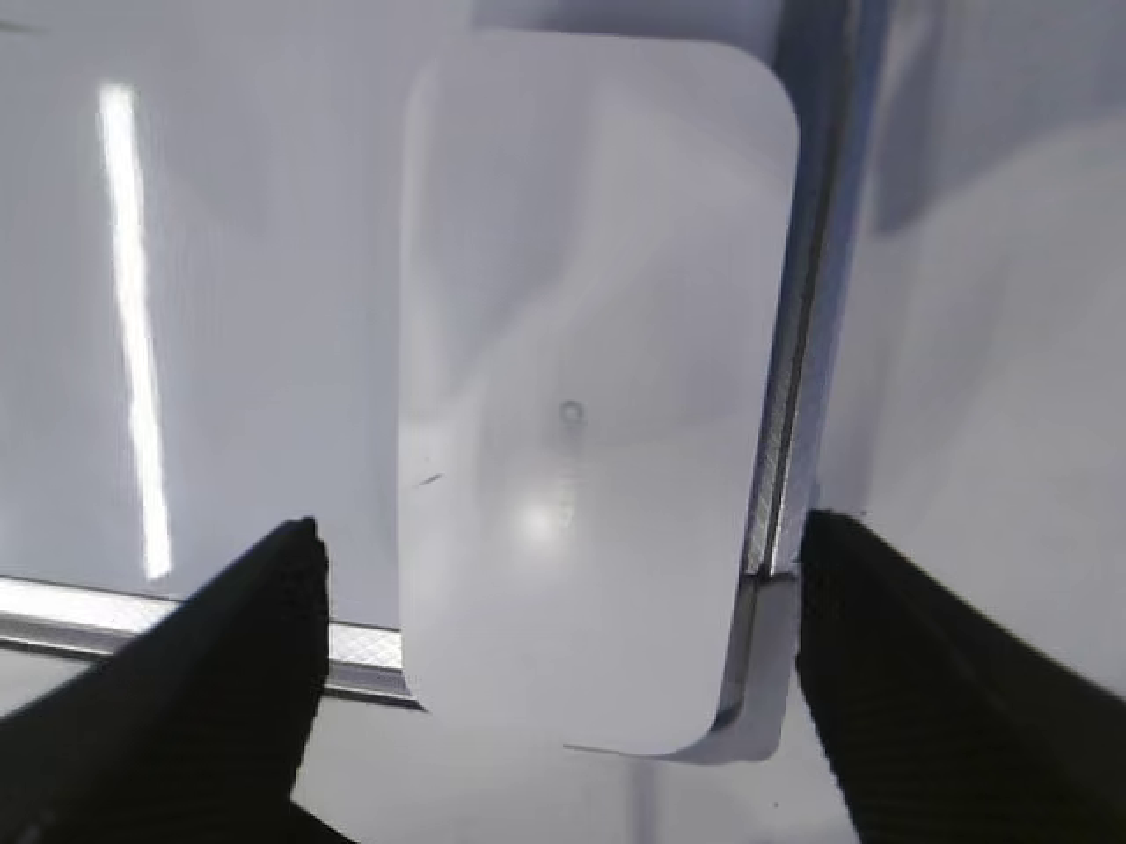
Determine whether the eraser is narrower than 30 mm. Nope.
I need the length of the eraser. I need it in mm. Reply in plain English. I'd guess 126 mm.
